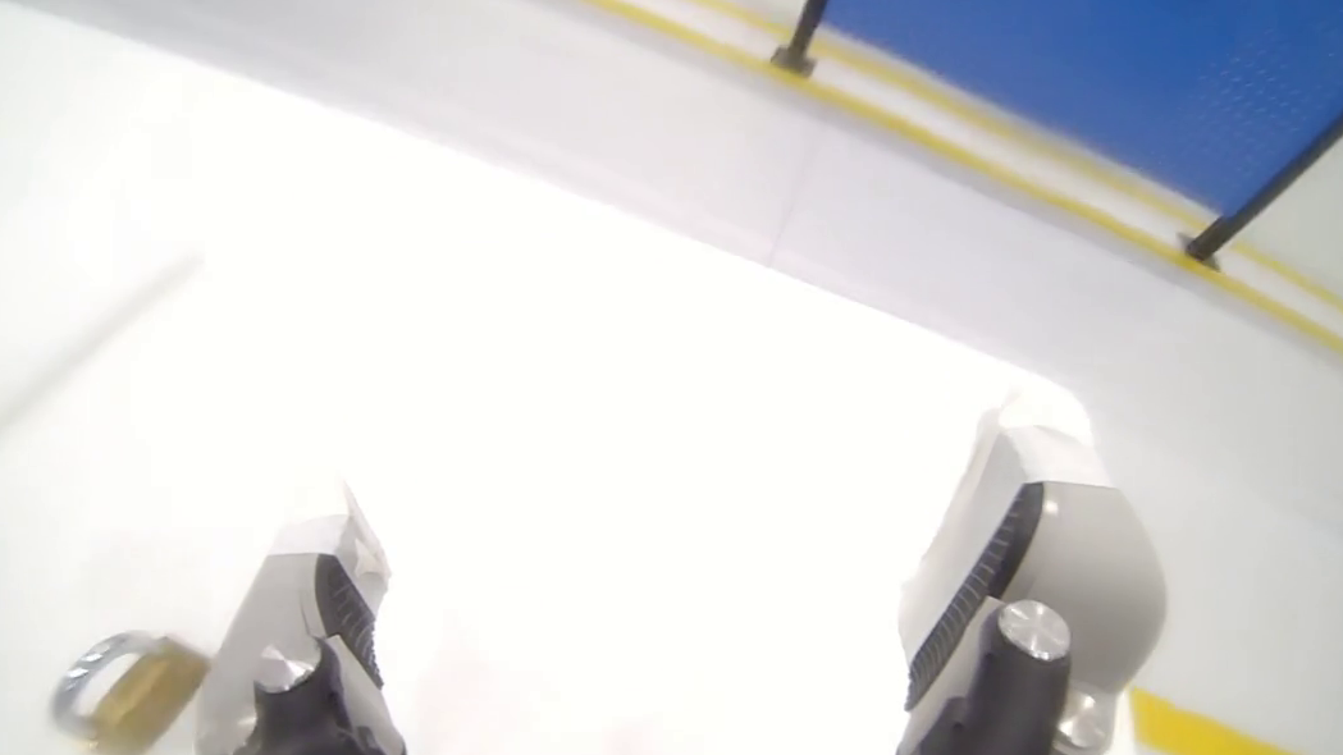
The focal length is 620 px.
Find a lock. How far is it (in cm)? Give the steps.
Pixel: (151, 692)
Edge pixels: (87, 742), (163, 637)
Size in the image = √((163 − 87)² + (742 − 637)²) = 130 px
Physical size ≈ 4.1 cm
Depth = focal length × physical size / size in the image = 620 × 4.1 / 130 = 19.6 cm
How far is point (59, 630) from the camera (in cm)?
23.3
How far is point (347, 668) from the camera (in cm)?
8.9
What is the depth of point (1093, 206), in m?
1.91
